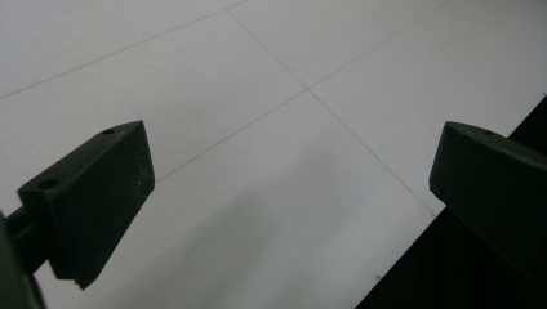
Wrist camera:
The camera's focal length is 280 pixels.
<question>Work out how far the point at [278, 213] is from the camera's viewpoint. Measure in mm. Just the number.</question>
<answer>145</answer>
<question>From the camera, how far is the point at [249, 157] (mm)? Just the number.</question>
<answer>157</answer>
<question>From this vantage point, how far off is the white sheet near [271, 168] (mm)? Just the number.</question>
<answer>156</answer>
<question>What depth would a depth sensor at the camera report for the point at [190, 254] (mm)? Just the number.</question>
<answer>130</answer>
